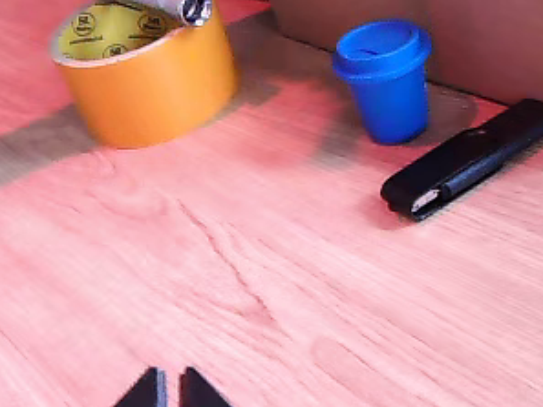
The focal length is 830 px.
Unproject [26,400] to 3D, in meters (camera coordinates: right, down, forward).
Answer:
(-0.090, 0.073, 0.298)

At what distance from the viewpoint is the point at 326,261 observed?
310 millimetres

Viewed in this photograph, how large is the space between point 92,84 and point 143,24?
54mm

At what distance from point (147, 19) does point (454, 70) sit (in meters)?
0.155

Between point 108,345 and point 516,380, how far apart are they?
0.142 meters

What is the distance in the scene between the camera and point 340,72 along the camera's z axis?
335mm

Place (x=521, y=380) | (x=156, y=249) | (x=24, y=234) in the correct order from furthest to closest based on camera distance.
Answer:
(x=24, y=234) → (x=156, y=249) → (x=521, y=380)

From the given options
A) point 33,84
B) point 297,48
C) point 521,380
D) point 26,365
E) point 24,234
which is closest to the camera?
point 521,380

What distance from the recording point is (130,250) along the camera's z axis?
1.139 feet

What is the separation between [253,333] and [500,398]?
8.4cm

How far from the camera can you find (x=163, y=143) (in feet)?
1.322

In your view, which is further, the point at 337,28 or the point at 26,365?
the point at 337,28

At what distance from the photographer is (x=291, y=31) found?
1.442 ft

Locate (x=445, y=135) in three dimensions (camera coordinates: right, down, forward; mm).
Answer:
(68, -27, 346)

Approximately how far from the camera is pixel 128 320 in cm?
31.5

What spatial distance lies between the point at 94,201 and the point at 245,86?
0.099m

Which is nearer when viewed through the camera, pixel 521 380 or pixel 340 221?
pixel 521 380

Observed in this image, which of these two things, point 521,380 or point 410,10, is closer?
point 521,380

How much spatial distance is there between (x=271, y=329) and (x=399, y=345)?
0.146ft

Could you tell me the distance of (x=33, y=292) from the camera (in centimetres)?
34.4

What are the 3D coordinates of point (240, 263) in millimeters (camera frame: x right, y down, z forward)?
(-12, 23, 322)

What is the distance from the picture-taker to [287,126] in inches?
15.11

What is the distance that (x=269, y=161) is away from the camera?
1.203 feet
